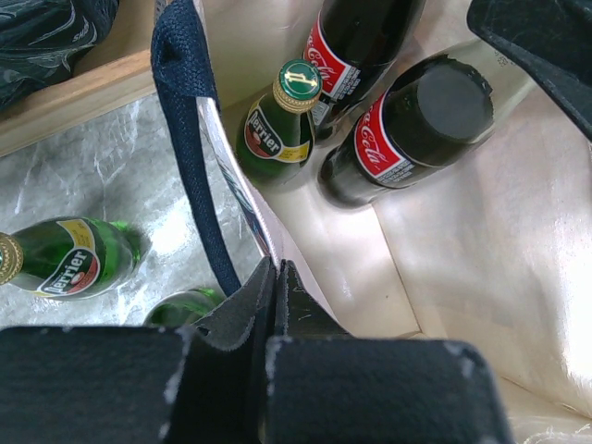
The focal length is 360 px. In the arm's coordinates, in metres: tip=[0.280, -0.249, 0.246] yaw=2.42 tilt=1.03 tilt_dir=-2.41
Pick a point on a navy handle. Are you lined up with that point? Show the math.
Navy handle: at (190, 139)
Going straight down, the gripper lands at: (245, 269)
Error right in the image ≈ -0.039 m
Error up in the image ≈ 0.051 m
Image right, in the arm's axes = (cos(yaw), sin(yaw)) = (cos(2.42), sin(2.42)) = (-0.751, 0.661)
Image up, in the arm's axes = (-sin(yaw), cos(yaw)) = (-0.661, -0.751)
Move = error right · image right + error up · image up = -0.039 · (-0.751, 0.661) + 0.051 · (-0.661, -0.751) = (-0.004, -0.064) m
Target = tip + move = (0.280, -0.249) + (-0.004, -0.064) = (0.276, -0.313) m
Distance to move = √((-0.004)² + (-0.064)²) = 0.064 m
Lined up (within 0.02 m)? 0.064 ≥ 0.02, so no
